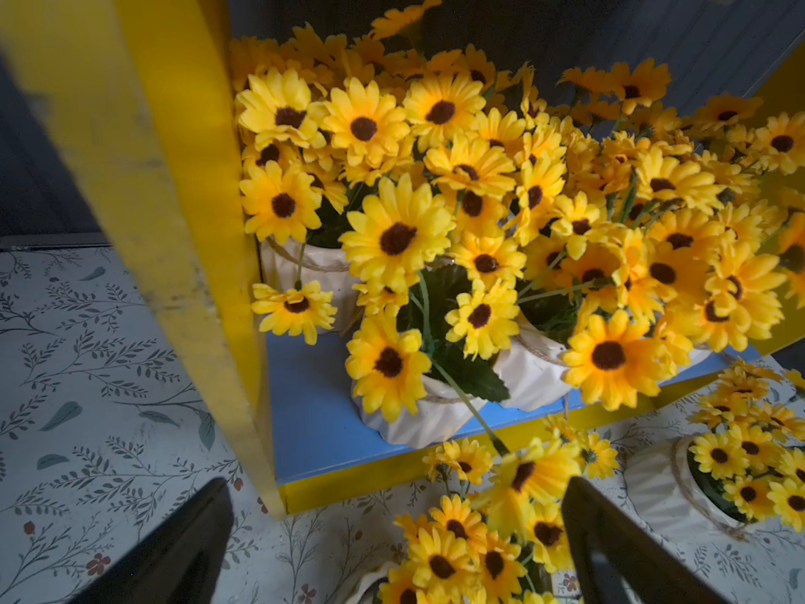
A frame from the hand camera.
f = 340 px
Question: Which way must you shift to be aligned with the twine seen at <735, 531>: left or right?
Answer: right

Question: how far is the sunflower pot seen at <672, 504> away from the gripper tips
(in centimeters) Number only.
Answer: 40.3

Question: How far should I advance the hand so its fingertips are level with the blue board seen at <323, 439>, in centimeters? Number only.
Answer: 9.6

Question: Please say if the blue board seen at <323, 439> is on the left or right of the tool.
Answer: left

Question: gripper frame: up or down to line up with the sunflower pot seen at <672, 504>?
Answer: down

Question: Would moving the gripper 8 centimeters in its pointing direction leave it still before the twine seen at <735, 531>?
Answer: Yes.

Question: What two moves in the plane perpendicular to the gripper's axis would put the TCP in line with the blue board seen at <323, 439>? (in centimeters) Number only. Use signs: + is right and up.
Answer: -4.7, -8.6

